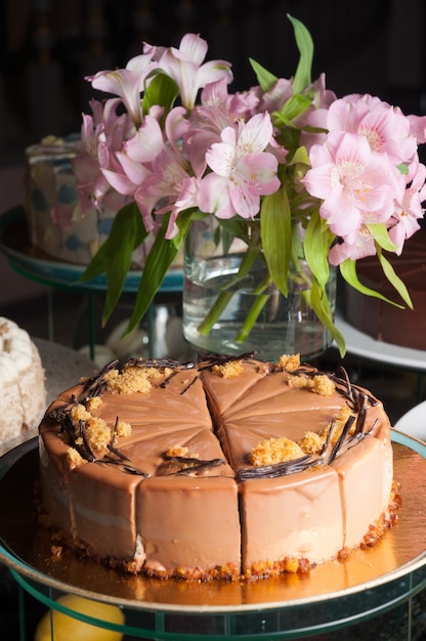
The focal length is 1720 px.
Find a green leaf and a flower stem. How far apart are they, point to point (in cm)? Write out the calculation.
Green leaf: pixel (158, 266), depth ≈ 138.7 cm
Flower stem: pixel (228, 292), depth ≈ 144.5 cm
Difference in the image plane ≈ 6.1 cm
Depth difference = 144.5 - 138.7 = 5.8 cm
Total distance = √(difference in the image plane² + depth difference²) = √(6.1² + 5.8²) = 8.4 cm
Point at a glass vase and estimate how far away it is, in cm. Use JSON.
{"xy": [247, 299], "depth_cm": 144.4}
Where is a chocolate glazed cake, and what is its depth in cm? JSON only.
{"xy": [218, 468], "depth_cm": 113.2}
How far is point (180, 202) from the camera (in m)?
1.29
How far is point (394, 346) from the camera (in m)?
1.53
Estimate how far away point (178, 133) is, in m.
1.33
